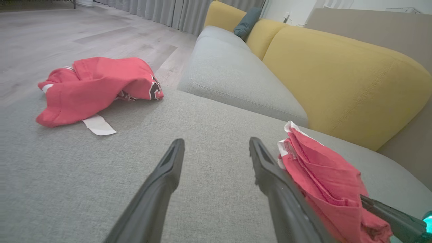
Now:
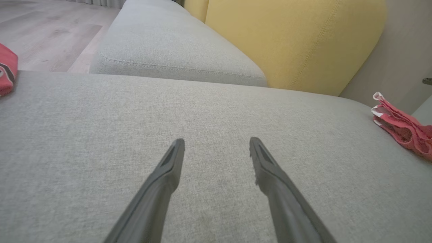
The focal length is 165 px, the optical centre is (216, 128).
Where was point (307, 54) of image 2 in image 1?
[349, 108]
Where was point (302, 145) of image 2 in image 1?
hidden
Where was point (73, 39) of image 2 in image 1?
[155, 54]
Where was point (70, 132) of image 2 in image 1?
[196, 128]
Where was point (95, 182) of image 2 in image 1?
[211, 154]
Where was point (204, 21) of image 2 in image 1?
[261, 59]
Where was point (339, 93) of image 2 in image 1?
[376, 149]
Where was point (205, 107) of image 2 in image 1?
[262, 132]
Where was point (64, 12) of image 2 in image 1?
[150, 31]
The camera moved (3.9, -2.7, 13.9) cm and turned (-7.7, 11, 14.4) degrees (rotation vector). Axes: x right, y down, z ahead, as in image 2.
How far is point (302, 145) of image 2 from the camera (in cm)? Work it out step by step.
Match in image 1: hidden, so can't triangulate
Depth by eye ≈ 21.2 cm
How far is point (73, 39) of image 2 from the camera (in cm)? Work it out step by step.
Match in image 1: (155, 54)
Lens distortion: too large to triangulate
Depth by eye ≈ 127.4 cm
